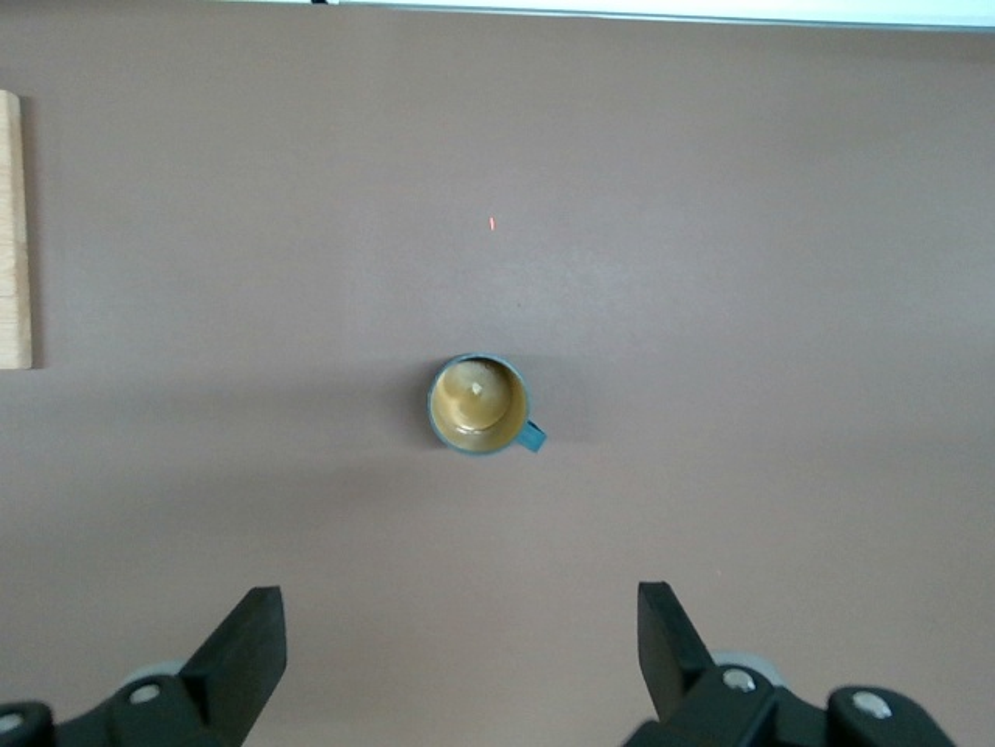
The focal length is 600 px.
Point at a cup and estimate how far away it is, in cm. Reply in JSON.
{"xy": [478, 392], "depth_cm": 57.1}
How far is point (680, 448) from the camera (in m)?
0.591
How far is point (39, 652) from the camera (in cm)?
55.7
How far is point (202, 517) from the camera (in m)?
0.560
